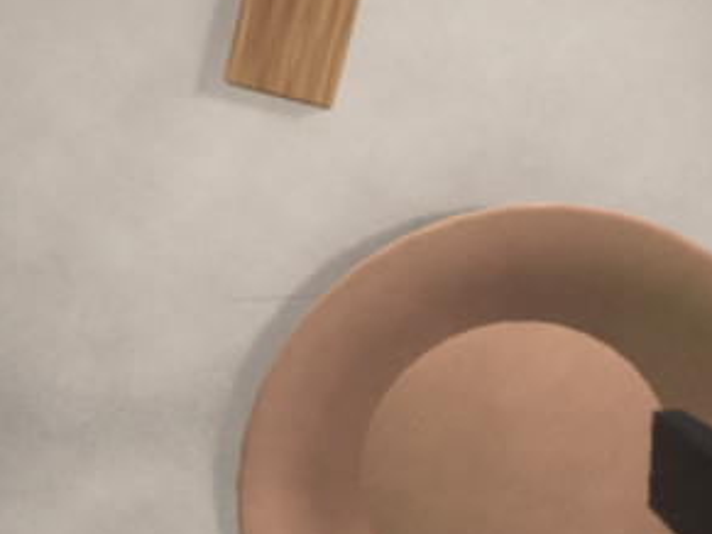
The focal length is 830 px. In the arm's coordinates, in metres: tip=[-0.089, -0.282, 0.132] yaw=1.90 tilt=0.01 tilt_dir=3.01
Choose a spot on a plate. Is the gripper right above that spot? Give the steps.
Plate: at (512, 471)
Spot straight below the gripper: (291, 292)
Gap right in the image ~ 0.069 m
Gap up in the image ~ -0.060 m
Image right, in the arm's axes = (cos(yaw), sin(yaw)) = (cos(1.90), sin(1.90)) = (-0.323, 0.946)
Image up, in the arm's axes = (-sin(yaw), cos(yaw)) = (-0.946, -0.323)
Move = gap right * image right + gap up * image up = 0.069 * (-0.323, 0.946) + (-0.060) * (-0.946, -0.323) = (0.034, 0.085) m
New position = tip + move = (-0.089, -0.282) + (0.034, 0.085) = (-0.055, -0.197) m
Length of the move = sqrt(0.034**2 + 0.085**2) = 0.092 m
Lined up (within 0.02 m)? 0.092 >= 0.02, so no
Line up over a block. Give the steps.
Block: at (292, 30)
Spot straight below the gripper: (291, 292)
Gap right in the image ~ 0.003 m
Gap up in the image ~ 0.076 m
Image right, in the arm's axes = (cos(yaw), sin(yaw)) = (cos(1.90), sin(1.90)) = (-0.323, 0.946)
Image up, in the arm's axes = (-sin(yaw), cos(yaw)) = (-0.946, -0.323)
Move = gap right * image right + gap up * image up = 0.003 * (-0.323, 0.946) + 0.076 * (-0.946, -0.323) = (-0.073, -0.022) m
New position = tip + move = (-0.089, -0.282) + (-0.073, -0.022) = (-0.162, -0.304) m
Length of the move = sqrt((-0.073)**2 + (-0.022)**2) = 0.076 m
Lined up before moving (within 0.02 m)? 0.076 >= 0.02, so no
